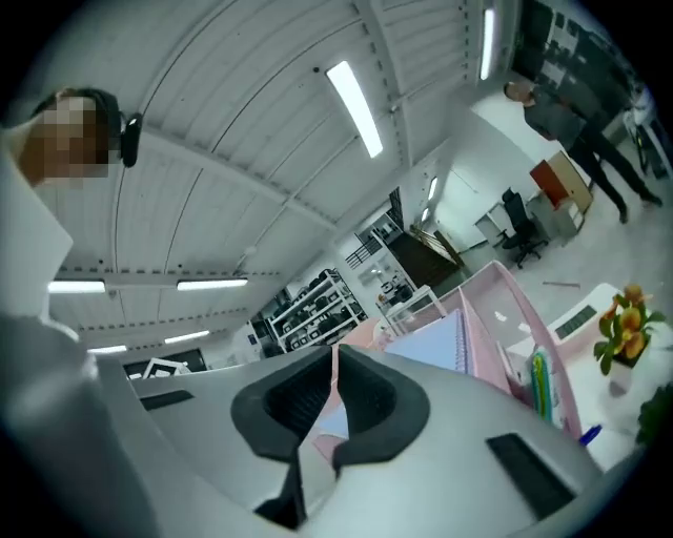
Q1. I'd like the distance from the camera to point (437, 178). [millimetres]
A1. 3656

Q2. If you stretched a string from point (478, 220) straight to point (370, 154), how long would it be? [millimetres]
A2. 3116

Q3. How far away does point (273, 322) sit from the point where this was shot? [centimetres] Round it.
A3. 365

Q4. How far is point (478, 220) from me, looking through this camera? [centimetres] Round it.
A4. 283

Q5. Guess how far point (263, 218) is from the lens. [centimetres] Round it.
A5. 221

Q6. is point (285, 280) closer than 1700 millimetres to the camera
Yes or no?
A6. no

